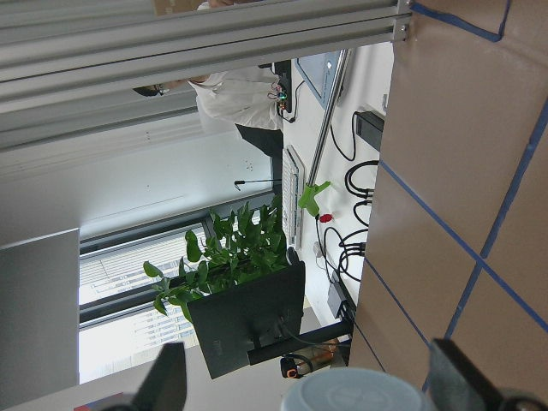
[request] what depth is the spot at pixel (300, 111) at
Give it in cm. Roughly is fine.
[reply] Close to 116 cm.
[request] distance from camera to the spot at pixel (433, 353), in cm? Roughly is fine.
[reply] The depth is 14 cm.
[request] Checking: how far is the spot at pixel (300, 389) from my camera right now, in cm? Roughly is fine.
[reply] It's roughly 14 cm from the lens.
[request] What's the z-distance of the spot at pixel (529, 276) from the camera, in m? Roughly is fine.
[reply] Close to 0.43 m.
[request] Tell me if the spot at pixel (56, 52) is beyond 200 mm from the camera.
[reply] Yes.
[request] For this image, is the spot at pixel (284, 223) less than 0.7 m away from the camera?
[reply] No.
